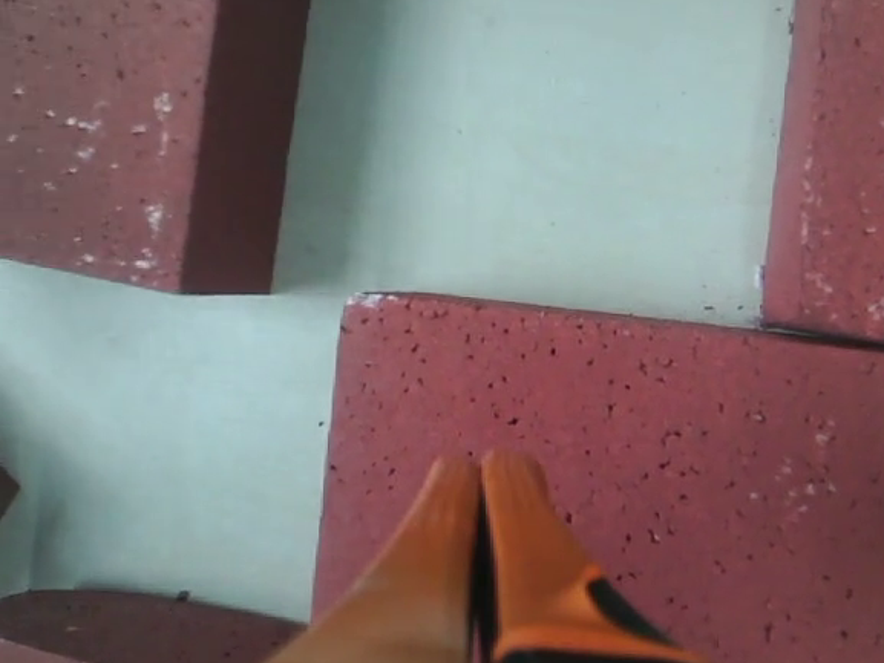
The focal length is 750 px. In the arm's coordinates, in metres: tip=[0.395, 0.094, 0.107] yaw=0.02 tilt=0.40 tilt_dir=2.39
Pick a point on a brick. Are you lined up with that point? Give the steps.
Brick: at (147, 103)
Where the gripper would land: (565, 412)
Error right in the picture ≈ -0.126 m
Error up in the picture ≈ 0.082 m
Picture right, in the arm's axes = (cos(yaw), sin(yaw)) = (cos(0.02), sin(0.02)) = (1.000, 0.020)
Picture up, in the arm's axes = (-sin(yaw), cos(yaw)) = (-0.020, 1.000)
Move = error right × picture right + error up × picture up = -0.126 × (1.000, 0.020) + 0.082 × (-0.020, 1.000) = (-0.128, 0.079) m
New position = tip + move = (0.395, 0.094) + (-0.128, 0.079) = (0.267, 0.173) m
Distance to move = √((-0.128)² + 0.079²) = 0.150 m
Lined up (within 0.02 m)? 0.150 ≥ 0.02, so no
